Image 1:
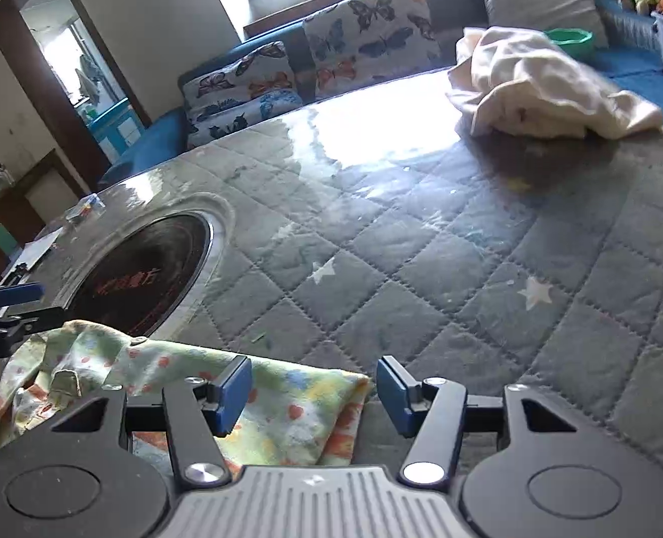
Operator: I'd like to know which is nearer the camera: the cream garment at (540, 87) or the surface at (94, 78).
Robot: The cream garment at (540, 87) is closest.
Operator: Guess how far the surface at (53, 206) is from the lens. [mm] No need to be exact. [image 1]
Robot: 2468 mm.
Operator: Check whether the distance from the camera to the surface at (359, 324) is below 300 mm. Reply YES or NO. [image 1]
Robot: YES
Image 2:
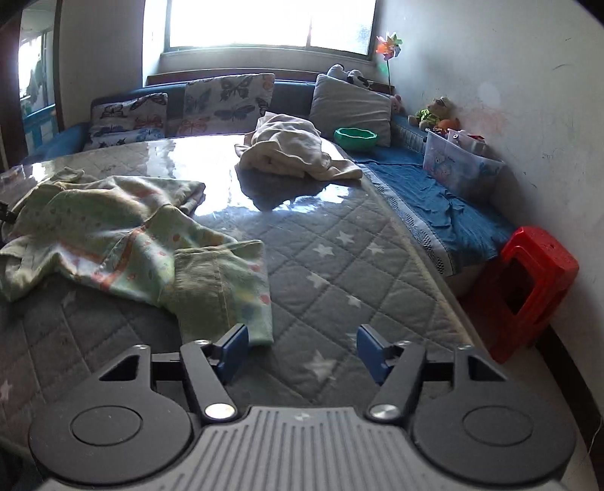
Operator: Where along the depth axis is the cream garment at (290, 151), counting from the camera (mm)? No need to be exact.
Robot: Roughly 426 mm.
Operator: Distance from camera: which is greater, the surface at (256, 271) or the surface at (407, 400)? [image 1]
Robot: That's the surface at (256, 271).
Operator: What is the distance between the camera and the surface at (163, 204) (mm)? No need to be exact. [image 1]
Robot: The depth is 470 mm.
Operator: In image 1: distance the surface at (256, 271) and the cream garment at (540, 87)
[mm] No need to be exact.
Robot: roughly 271 mm
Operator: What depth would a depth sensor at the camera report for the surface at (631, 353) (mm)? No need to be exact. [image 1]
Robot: It's about 135 mm away.
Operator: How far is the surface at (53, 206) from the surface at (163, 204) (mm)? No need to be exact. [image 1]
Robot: I get 2920 mm.
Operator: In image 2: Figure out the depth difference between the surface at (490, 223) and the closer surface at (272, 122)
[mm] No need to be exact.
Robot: The gap is 546 mm.
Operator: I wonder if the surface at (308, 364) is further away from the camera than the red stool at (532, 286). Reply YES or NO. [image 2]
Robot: NO
